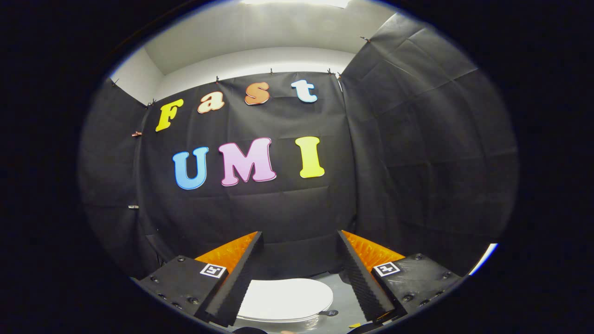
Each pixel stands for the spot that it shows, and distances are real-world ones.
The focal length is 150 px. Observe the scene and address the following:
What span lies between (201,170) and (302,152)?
0.72m

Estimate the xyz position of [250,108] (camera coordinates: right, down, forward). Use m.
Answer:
(-0.406, -0.600, 1.079)

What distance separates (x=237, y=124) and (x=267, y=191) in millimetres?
622

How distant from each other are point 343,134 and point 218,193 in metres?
1.04

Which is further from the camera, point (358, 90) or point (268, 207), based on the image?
point (358, 90)

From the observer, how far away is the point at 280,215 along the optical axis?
916 mm

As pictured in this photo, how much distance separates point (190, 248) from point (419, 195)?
1559 mm

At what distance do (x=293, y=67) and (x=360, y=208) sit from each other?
1.77 metres

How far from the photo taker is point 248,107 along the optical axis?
1.08m

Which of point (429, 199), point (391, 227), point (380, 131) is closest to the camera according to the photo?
point (429, 199)

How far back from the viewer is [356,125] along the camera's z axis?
111.2cm

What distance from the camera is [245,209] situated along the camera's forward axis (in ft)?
2.91

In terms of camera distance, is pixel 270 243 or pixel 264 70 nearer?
pixel 270 243

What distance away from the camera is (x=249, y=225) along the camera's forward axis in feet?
2.88

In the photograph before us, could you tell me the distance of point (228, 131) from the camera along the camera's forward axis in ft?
3.26

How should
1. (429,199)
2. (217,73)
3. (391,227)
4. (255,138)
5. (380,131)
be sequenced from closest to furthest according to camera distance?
(429,199)
(391,227)
(380,131)
(255,138)
(217,73)

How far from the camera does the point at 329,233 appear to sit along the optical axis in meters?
0.97

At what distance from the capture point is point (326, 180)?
3.377ft

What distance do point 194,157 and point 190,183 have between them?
8.13 inches

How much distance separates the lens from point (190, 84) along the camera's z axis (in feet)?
3.51

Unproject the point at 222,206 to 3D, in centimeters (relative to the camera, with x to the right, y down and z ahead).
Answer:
(-50.3, 24.4, 86.9)

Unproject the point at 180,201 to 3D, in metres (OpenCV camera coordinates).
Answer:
(-0.859, 0.228, 0.815)

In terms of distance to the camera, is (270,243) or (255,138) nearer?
(270,243)
